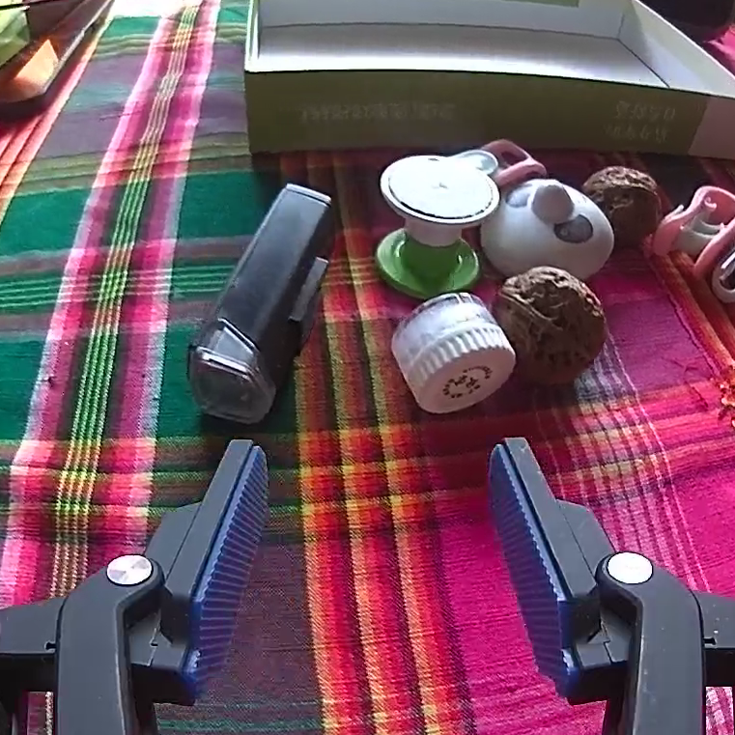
Of the green box at (557, 58) and the black flashlight, the one nearer the lens is the black flashlight.
Side to side, the width of the black flashlight is about 0.023 m.
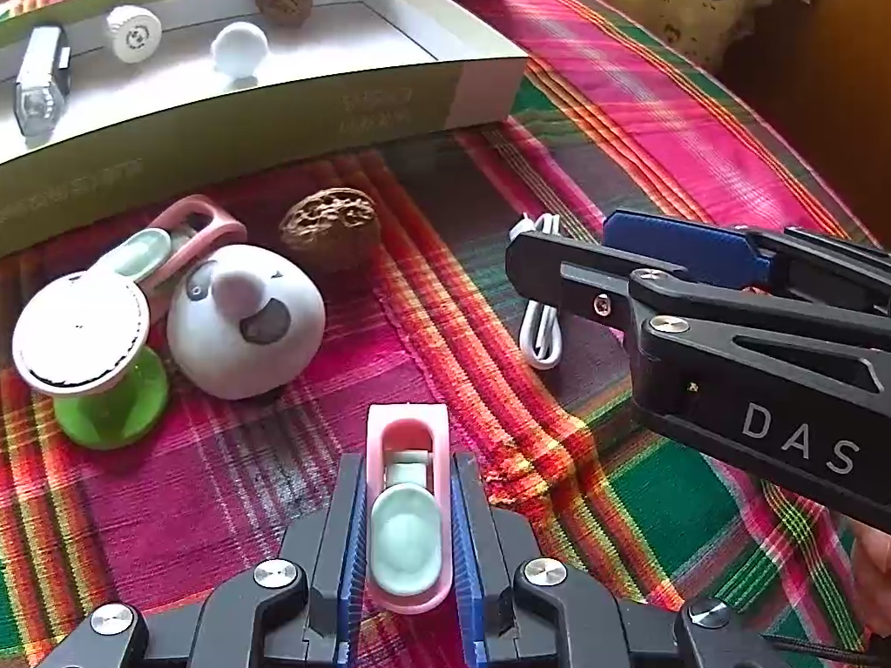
Side to side, the width of the white round toy at (244, 324) is about 0.040 m.
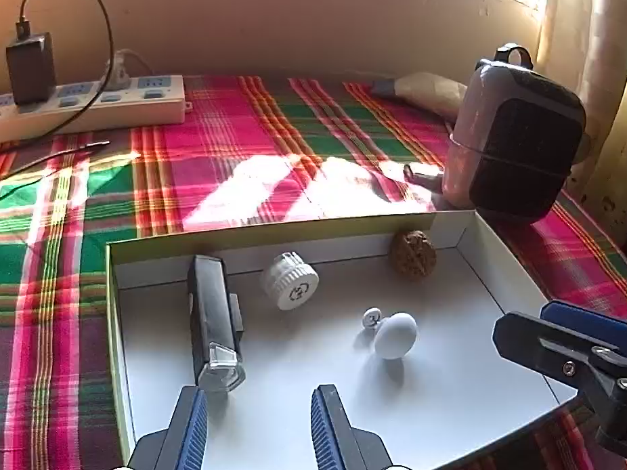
Side to side, the width of the white round cap at (290, 282) is about 0.026 m.
